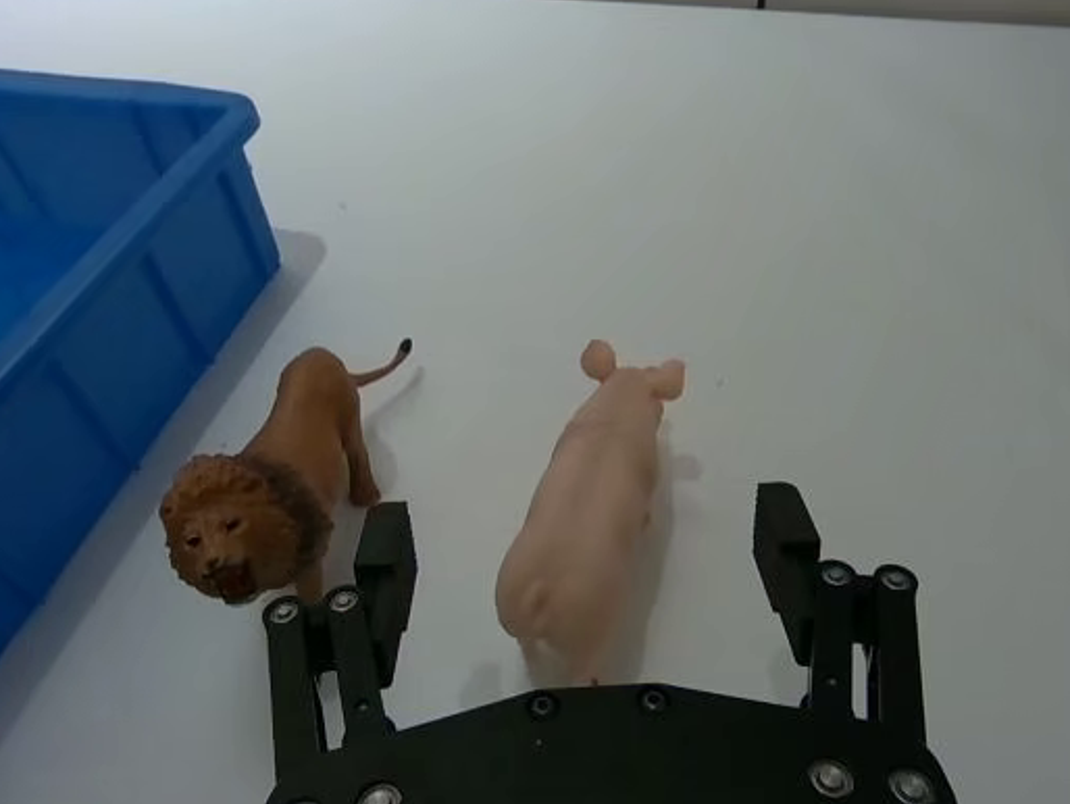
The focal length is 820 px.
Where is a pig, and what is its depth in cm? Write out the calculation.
Pixel: (596, 482)
Edge pixels: (537, 486), (646, 529)
Size in pixels = sqrt((646 - 537)**2 + (529 - 486)**2) = 117 px
Actual size ~ 3.0 cm
Distance = focal length * actual size / size in pixels = 820 * 3.0 / 117 = 21.0 cm
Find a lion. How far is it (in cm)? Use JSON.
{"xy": [284, 478], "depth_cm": 19.2}
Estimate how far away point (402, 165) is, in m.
0.39
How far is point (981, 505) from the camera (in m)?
0.25
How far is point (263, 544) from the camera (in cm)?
17.9
